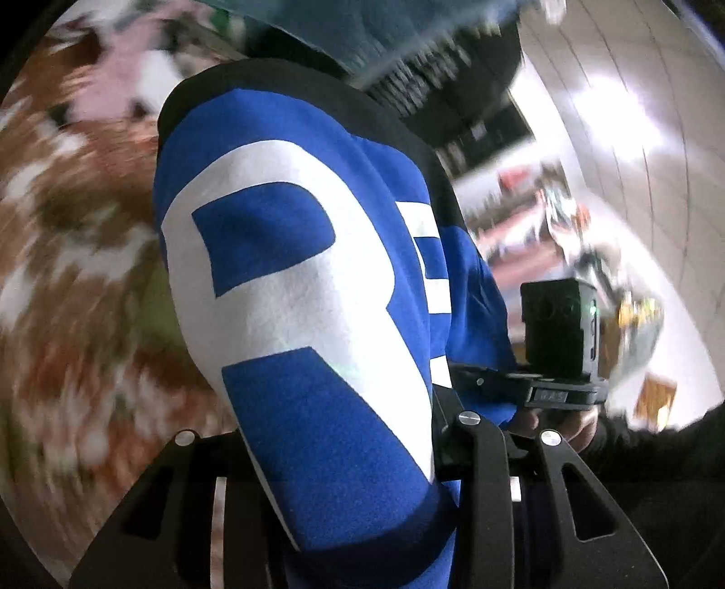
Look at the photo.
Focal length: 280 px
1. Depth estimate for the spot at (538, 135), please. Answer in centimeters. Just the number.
251.6
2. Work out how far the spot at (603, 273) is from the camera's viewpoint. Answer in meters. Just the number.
1.632
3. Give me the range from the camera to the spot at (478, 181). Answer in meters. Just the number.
3.379
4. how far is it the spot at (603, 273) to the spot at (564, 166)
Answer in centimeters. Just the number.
179.8
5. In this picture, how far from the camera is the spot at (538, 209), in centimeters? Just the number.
237.7
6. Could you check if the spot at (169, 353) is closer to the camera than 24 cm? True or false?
False.
